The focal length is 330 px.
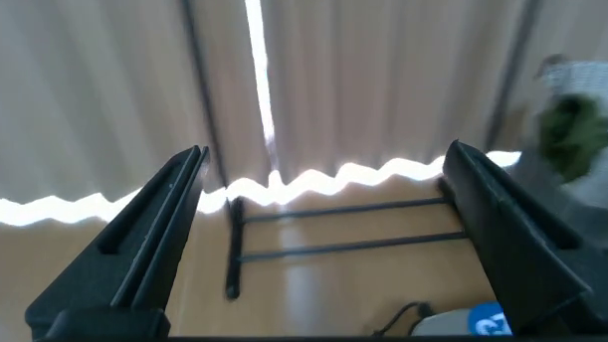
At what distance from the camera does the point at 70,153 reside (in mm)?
1124

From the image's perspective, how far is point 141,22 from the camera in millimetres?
917

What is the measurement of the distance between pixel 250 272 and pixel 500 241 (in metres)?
0.92

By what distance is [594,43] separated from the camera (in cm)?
110.2

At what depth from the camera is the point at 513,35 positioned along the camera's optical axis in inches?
41.42

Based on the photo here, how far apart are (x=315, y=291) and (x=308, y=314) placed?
0.238 feet

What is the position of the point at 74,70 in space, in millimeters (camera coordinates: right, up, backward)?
(-700, 308, -966)

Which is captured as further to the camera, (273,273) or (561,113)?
(273,273)

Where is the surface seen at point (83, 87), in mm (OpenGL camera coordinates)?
(-697, 262, -1002)

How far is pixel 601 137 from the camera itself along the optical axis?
0.62m

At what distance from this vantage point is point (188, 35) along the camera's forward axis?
923 mm

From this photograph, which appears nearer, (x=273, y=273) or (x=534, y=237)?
(x=534, y=237)

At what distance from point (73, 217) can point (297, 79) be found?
98.4cm

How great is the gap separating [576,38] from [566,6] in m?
0.13

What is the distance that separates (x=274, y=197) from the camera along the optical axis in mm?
1267

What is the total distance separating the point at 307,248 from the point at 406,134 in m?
0.57

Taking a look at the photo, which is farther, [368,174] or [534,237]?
[368,174]

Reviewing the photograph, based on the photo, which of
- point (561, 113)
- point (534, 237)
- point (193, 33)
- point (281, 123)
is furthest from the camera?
point (281, 123)

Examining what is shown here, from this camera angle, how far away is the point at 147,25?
0.92 meters

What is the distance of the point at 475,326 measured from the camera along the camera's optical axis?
0.56m

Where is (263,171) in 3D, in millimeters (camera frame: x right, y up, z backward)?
(-161, -2, -1263)

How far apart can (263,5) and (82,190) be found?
37.76 inches

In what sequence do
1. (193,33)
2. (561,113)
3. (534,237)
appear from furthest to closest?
(193,33) > (561,113) > (534,237)
